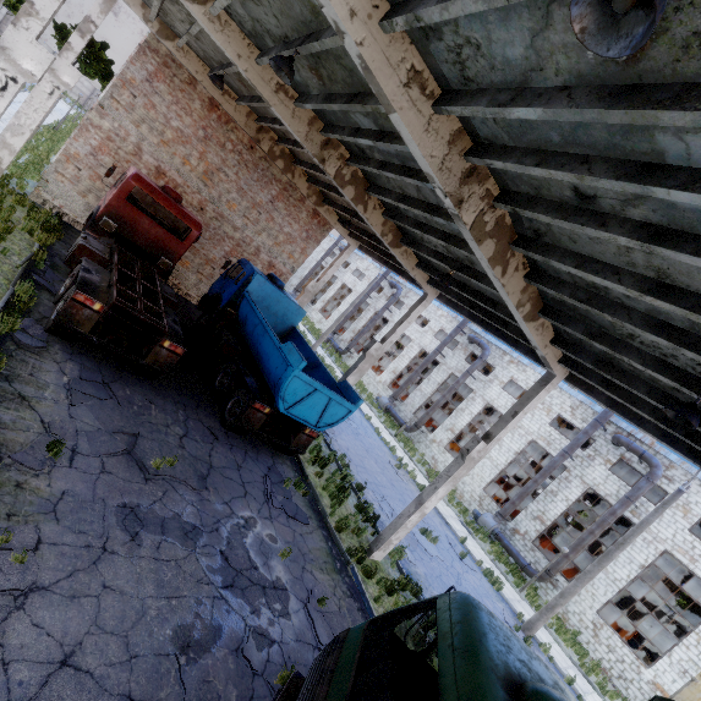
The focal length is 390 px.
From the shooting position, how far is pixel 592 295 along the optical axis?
7.37 metres

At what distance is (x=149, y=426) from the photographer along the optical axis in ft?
29.2

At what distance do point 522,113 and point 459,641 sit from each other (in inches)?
218

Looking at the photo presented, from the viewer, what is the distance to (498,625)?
4.25m

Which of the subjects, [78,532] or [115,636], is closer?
[115,636]

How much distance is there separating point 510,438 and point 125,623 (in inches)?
1125

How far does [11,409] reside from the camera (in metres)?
6.48

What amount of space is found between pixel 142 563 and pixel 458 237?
967 centimetres

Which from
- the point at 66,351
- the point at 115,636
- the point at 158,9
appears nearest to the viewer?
the point at 115,636

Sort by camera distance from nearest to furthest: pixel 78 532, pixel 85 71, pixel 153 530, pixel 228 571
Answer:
1. pixel 78 532
2. pixel 153 530
3. pixel 228 571
4. pixel 85 71

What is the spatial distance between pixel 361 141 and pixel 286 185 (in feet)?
34.8

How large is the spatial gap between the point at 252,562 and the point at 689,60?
9.33 meters

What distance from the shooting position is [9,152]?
1319 cm

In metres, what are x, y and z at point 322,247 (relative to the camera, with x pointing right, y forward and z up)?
(-4.44, 59.92, 15.69)

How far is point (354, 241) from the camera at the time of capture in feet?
68.8

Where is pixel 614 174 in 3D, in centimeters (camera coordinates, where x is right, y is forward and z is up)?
(293, 449, 196)

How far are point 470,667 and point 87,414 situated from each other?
785 cm

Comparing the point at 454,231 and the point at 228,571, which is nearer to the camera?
the point at 228,571

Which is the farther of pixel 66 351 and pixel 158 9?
pixel 158 9

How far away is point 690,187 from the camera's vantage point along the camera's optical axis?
12.8 feet

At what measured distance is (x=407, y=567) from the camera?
13247 millimetres

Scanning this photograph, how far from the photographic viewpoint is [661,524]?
22.3 metres

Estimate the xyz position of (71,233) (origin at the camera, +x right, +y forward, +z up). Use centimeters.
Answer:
(-1091, 1492, 458)
